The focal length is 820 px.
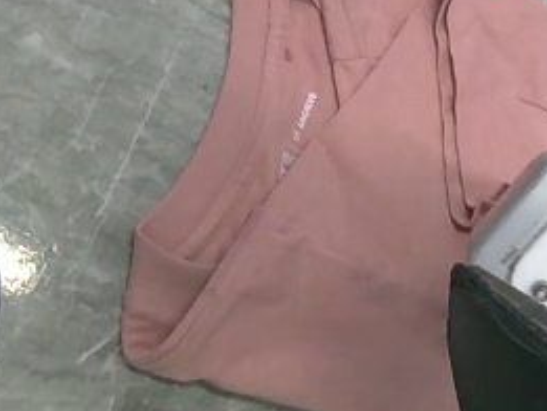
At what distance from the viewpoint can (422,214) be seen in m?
0.389

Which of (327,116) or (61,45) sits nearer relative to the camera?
(61,45)

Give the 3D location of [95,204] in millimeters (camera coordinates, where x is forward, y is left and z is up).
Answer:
(340, 74, 1)

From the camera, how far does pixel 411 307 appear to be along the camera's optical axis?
37.9 centimetres

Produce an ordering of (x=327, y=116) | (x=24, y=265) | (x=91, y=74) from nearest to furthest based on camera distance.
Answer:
(x=24, y=265) < (x=91, y=74) < (x=327, y=116)

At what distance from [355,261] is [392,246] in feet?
0.070

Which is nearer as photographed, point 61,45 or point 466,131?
point 61,45

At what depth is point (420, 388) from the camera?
379mm

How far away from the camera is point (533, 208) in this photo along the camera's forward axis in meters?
0.225

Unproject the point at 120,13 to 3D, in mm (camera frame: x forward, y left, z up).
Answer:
(356, 67, 84)

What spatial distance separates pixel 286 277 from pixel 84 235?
8.6 cm

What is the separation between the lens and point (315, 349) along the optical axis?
1.170 ft

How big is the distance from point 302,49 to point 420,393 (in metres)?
0.168

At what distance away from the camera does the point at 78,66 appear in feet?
1.135

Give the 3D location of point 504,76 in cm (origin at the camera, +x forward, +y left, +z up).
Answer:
(42.1, -11.8, 6.6)

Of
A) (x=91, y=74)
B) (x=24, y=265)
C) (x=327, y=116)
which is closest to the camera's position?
(x=24, y=265)

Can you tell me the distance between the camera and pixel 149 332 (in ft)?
1.094

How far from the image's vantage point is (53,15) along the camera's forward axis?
1.131ft

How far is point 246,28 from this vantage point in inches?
14.77

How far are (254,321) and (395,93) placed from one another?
0.435 ft

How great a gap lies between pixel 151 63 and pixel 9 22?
0.062m

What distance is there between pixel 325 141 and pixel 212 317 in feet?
0.334

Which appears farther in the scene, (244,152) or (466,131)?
(466,131)
